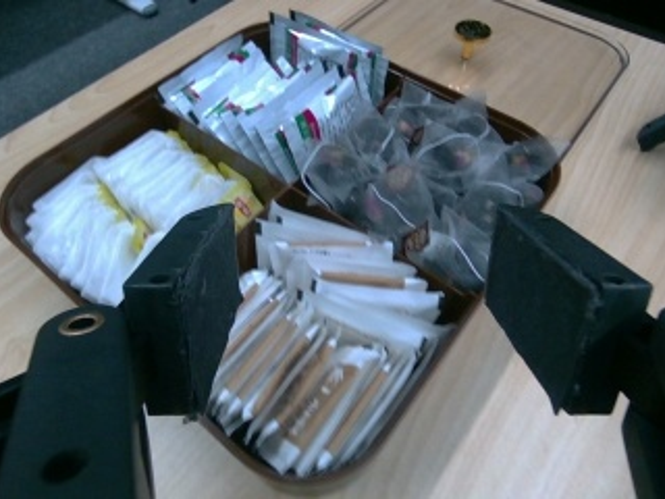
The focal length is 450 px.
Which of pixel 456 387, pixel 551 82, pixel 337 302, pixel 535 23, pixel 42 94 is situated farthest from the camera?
pixel 42 94

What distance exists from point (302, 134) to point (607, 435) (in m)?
0.24

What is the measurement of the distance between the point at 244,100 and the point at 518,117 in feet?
0.75

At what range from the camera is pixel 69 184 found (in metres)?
0.28

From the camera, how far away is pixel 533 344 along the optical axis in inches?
3.62

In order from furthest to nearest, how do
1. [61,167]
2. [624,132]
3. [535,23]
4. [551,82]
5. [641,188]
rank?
[535,23] → [551,82] → [624,132] → [641,188] → [61,167]

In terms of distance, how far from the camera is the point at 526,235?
0.10 meters

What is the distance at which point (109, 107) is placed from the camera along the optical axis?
1.284 ft

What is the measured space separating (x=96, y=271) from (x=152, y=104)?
0.13 meters

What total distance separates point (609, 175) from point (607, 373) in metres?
0.33

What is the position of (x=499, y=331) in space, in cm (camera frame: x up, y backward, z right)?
(-5.0, -27.5, 10.2)

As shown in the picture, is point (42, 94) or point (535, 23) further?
point (42, 94)

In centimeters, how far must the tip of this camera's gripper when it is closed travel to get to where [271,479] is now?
12.0

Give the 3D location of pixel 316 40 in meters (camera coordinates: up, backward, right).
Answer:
(0.149, -0.321, -0.011)

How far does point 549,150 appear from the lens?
0.887 feet

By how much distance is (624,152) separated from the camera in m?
0.36

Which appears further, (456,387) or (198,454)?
(456,387)

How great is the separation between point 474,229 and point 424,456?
0.404ft

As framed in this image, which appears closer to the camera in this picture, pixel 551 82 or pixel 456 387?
pixel 456 387

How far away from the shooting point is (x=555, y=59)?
42.6 centimetres

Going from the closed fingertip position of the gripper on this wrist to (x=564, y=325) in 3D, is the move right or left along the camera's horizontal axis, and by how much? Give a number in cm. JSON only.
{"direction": "right", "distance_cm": 3.2}

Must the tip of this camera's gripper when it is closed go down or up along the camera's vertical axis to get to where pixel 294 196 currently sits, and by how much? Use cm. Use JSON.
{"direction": "up", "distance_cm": 3.4}

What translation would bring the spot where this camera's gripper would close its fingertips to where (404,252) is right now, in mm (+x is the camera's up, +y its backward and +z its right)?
(0, -128, 28)

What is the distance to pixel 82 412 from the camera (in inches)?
2.19

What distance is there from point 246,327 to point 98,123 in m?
0.17

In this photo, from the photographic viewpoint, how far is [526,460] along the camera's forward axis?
9.24 inches

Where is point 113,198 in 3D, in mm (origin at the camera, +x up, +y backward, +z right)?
(33, -289, -141)
